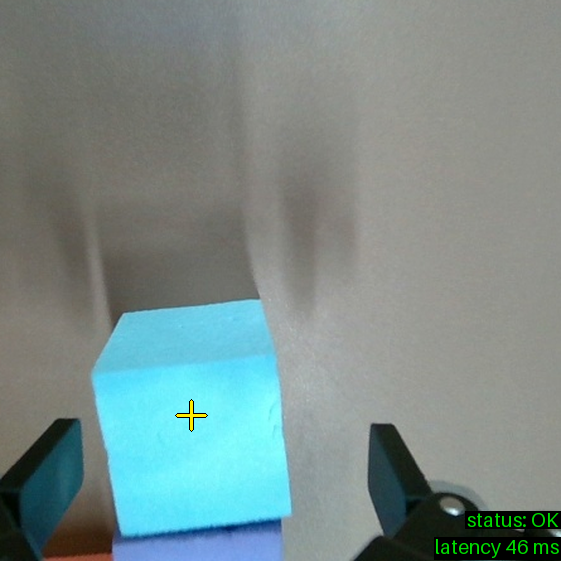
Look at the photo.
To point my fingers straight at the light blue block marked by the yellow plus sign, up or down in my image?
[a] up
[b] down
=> [a]
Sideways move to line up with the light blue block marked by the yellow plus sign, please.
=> 0.01m left
